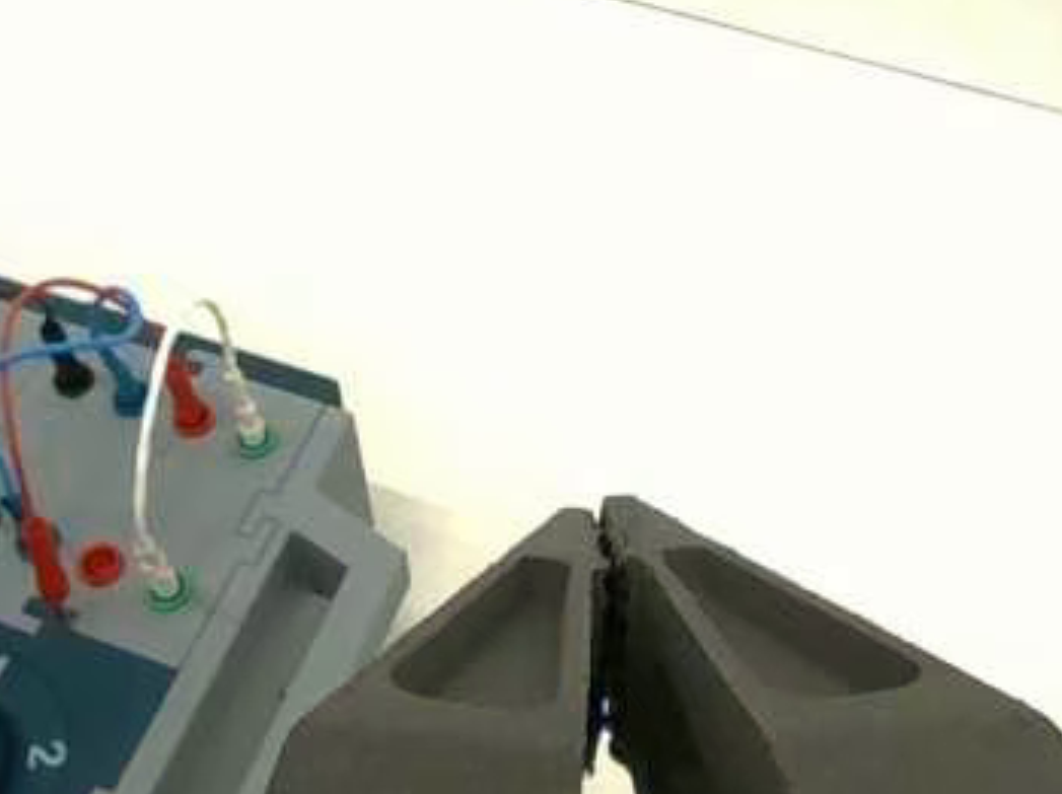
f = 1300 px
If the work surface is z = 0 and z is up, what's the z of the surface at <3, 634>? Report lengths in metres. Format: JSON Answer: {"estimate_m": 0.088}
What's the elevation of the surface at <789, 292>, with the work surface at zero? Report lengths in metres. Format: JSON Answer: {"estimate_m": 0.000}
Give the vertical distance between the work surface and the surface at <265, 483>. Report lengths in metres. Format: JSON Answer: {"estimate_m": 0.087}
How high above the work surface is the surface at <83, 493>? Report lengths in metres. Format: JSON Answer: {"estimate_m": 0.087}
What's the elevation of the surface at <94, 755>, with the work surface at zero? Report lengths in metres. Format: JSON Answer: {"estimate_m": 0.089}
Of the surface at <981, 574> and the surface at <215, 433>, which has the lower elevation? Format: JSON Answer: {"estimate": "surface at <981, 574>"}
